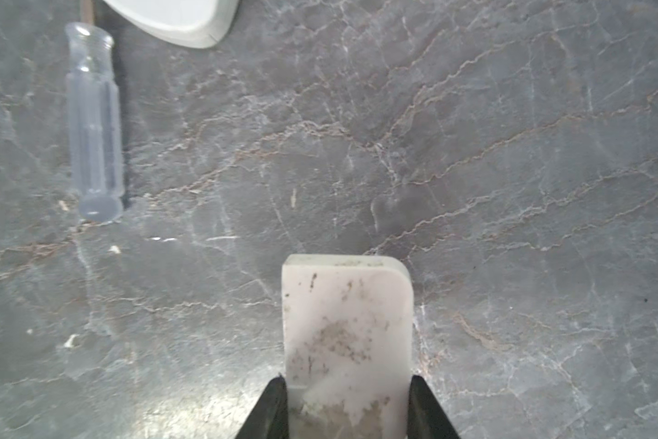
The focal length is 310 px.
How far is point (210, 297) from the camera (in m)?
0.143
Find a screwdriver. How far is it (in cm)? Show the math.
Location: (92, 89)
Endpoints: (67, 92), (118, 89)
Apparent size = sqrt((118 - 67)^2 + (92 - 89)^2) = 51 px
Actual size ≈ 2.3 cm
Depth = focal length * actual size / apparent size = 310 * 2.3 / 51 = 14.0 cm
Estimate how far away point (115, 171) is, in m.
0.137
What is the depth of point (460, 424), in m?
0.145
